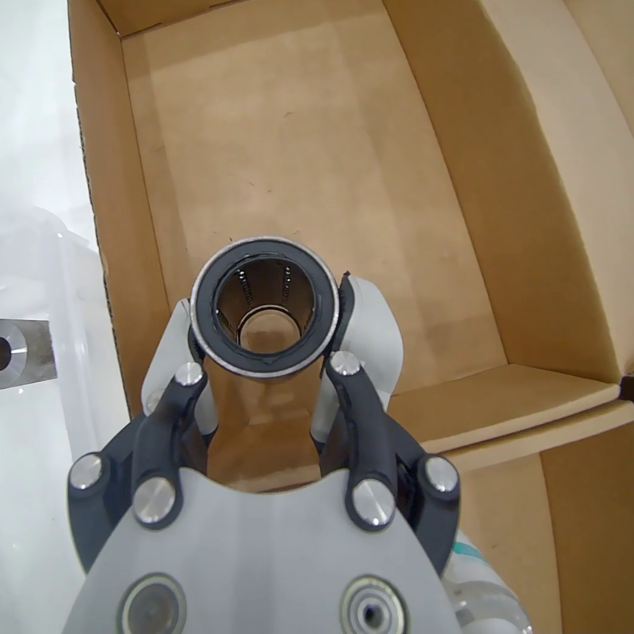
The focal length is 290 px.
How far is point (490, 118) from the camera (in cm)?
14.6
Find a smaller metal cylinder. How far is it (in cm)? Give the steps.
Location: (11, 352)
Endpoints: (5, 318), (16, 386)
Span in the image = √((16 - 5)² + (386 - 318)²) = 69 px
Actual span ≈ 3.7 cm
Distance = focal length × actual span / span in the image = 290 × 3.7 / 69 = 15.6 cm
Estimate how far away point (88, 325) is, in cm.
11.1
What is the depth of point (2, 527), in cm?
19.3
